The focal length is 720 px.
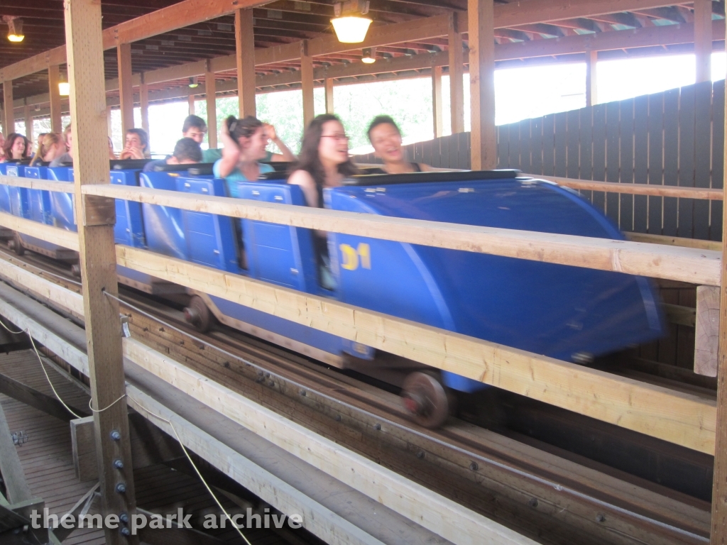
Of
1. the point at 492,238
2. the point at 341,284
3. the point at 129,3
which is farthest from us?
the point at 129,3

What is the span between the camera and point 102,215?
3.27m

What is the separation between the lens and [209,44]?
1114 cm

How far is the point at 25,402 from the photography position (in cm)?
488

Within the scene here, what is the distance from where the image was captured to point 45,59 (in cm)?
1093

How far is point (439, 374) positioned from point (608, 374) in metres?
1.47

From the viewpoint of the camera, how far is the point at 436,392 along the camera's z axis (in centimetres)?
278

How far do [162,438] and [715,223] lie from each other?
12.9ft

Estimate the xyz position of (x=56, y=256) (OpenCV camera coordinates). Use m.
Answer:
(-2.78, -0.14, 6.56)

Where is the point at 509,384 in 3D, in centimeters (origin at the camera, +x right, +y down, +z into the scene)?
(31, 24, 156)

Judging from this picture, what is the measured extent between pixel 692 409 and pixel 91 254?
2.73 metres

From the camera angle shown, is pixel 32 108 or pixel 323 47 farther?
pixel 32 108

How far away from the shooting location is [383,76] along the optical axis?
49.5 feet

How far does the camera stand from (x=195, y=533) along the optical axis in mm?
3676

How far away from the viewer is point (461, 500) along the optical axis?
2.38 metres

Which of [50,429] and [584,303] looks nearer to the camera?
[584,303]

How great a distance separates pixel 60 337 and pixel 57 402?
82cm

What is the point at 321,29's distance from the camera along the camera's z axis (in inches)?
385

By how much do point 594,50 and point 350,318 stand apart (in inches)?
390

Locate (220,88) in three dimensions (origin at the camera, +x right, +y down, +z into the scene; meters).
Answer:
(-3.40, -4.37, 17.20)

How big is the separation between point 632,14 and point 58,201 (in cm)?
739

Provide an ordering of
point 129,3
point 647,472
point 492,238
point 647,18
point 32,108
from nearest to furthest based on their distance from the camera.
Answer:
1. point 492,238
2. point 647,472
3. point 129,3
4. point 647,18
5. point 32,108
